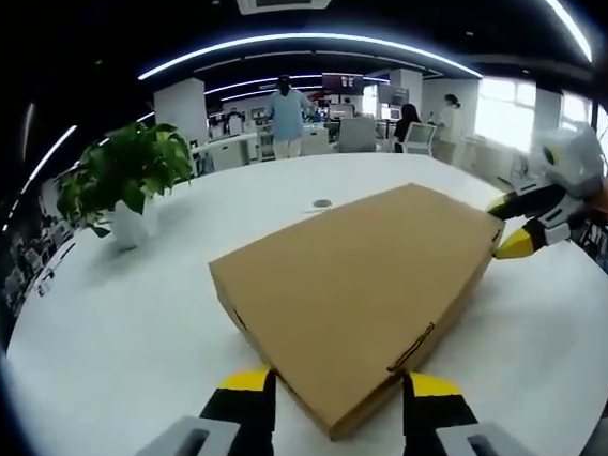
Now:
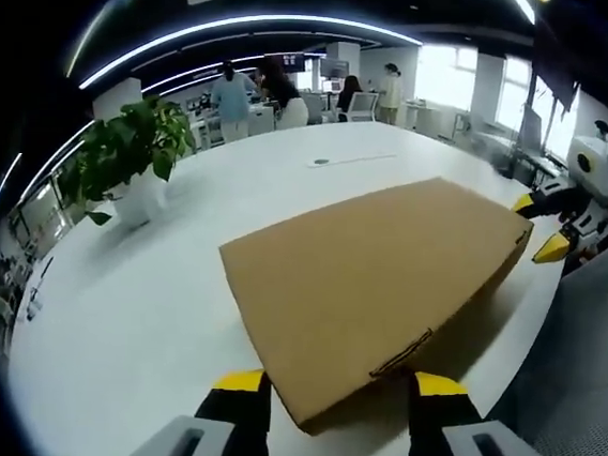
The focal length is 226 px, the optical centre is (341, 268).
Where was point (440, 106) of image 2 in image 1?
[500, 145]
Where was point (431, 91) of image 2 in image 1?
[491, 127]
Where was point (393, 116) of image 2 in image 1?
[451, 151]
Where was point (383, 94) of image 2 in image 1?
[441, 127]
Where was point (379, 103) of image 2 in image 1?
[438, 136]
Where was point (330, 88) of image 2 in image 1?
[389, 115]
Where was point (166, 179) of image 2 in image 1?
[140, 211]
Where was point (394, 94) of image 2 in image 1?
[454, 128]
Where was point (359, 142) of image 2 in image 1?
[387, 179]
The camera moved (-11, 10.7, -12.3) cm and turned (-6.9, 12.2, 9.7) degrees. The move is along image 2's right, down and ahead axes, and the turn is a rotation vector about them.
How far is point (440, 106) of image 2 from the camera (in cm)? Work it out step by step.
Same point in image 1: (500, 145)
Lens distortion: too large to triangulate
Depth ≈ 352.2 cm
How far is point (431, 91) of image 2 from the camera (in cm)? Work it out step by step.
Same point in image 1: (491, 127)
Lens distortion: too large to triangulate
Depth ≈ 346.0 cm
